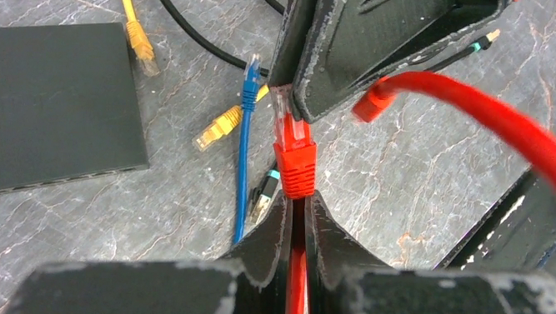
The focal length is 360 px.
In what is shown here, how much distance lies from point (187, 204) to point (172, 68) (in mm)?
104

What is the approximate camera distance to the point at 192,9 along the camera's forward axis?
293 millimetres

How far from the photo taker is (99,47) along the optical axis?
245 mm

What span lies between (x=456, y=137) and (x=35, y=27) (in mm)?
347

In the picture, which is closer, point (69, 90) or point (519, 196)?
point (69, 90)

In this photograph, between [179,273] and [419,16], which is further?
[419,16]

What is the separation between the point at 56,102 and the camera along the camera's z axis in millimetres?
234

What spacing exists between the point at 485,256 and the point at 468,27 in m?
0.279

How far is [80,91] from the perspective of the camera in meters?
0.238

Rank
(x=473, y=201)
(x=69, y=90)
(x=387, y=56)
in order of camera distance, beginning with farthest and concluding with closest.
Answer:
(x=473, y=201), (x=69, y=90), (x=387, y=56)

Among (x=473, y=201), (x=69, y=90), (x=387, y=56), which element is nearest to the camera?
(x=387, y=56)

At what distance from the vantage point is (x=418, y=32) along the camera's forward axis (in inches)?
4.84

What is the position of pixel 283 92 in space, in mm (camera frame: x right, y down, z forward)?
(2, -21, 115)

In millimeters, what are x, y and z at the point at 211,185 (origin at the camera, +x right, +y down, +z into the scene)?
(-49, 21, 274)

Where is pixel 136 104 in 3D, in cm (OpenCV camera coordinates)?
(-9.3, -3.5, 24.6)

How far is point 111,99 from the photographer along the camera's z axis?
0.794ft

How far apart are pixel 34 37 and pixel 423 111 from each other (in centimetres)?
30.8

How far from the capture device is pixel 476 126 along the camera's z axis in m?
0.346

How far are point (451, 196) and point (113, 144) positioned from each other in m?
0.283

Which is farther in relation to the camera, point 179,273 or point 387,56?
point 387,56

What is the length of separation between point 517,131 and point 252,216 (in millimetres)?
227

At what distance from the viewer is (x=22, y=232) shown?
0.787ft

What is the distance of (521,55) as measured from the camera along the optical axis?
0.379m
